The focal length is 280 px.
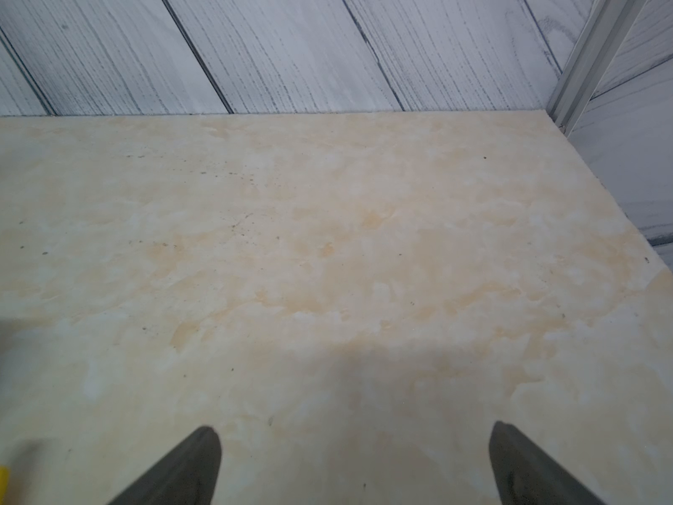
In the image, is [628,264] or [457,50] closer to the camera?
[628,264]

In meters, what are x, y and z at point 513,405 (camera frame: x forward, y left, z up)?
(0.151, -0.102, -0.082)

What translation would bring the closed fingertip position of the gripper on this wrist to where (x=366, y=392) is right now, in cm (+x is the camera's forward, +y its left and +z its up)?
(6.9, -1.0, -2.1)

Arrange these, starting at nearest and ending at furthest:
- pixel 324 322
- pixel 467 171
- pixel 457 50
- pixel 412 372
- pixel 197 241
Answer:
1. pixel 412 372
2. pixel 324 322
3. pixel 197 241
4. pixel 467 171
5. pixel 457 50

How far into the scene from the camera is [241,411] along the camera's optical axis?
159 mm

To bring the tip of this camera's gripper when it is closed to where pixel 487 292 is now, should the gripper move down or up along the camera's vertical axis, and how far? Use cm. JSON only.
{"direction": "up", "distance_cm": 2.8}

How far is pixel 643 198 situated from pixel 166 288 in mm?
438

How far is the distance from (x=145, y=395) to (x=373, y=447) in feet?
0.439

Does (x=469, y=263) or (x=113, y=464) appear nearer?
(x=113, y=464)

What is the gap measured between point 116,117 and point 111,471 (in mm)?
375

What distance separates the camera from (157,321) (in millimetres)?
198

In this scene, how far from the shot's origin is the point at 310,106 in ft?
1.263

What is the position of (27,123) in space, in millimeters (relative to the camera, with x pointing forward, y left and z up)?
(369, 360, 141)

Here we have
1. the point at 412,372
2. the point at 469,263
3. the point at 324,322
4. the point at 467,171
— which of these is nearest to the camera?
the point at 412,372

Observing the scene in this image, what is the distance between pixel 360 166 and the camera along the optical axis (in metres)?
0.293

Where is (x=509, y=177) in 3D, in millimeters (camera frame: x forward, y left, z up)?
(273, -173, 69)

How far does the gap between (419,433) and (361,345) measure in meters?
0.056

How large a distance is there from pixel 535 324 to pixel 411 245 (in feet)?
0.330

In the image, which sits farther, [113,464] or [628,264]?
[628,264]

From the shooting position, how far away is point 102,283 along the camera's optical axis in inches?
8.67

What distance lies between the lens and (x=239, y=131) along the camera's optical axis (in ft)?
1.127

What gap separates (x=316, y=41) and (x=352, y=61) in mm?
45

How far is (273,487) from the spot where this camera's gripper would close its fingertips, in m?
0.079

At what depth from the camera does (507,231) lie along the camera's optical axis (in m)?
0.230

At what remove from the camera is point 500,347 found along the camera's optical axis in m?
0.171

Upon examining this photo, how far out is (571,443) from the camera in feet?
0.450

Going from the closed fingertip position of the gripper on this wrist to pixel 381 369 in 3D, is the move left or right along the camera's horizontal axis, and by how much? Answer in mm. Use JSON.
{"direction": "right", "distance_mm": 20}
